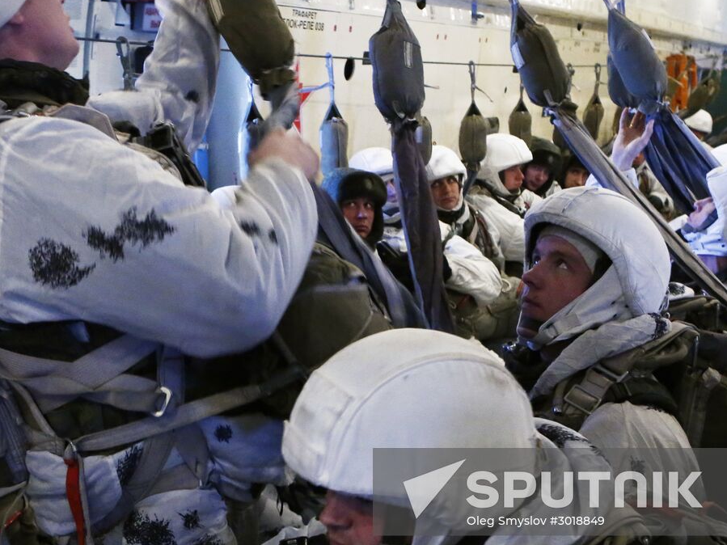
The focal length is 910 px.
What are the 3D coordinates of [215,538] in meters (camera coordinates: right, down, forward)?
(-0.24, 0.42, 1.45)

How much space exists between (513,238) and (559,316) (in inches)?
111

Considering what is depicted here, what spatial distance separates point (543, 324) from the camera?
210 centimetres

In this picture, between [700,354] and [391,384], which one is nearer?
[391,384]

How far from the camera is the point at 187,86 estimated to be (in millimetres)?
1814

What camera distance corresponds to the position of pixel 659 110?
3125mm

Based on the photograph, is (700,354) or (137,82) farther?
(700,354)

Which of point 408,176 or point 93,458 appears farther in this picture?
point 408,176

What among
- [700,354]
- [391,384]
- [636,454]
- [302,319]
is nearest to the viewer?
[391,384]

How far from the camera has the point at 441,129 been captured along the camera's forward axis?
570 cm

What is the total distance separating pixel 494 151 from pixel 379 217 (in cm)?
205

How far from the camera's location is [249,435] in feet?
4.64

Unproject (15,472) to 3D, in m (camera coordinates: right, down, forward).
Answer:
(-0.53, 0.30, 1.37)

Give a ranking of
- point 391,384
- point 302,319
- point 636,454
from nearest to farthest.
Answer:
point 391,384 → point 302,319 → point 636,454

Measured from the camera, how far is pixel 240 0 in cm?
159

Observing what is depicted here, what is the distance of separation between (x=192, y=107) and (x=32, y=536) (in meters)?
0.88

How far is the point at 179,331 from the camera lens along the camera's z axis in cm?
124

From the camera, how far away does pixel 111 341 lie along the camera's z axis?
1.31 metres

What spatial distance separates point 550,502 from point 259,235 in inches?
20.4

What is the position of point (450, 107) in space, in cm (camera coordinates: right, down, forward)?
(56, -106, 583)

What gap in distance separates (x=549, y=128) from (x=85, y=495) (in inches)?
262

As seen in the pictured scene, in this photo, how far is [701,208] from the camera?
11.5ft

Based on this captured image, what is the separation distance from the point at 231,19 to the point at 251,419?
700mm
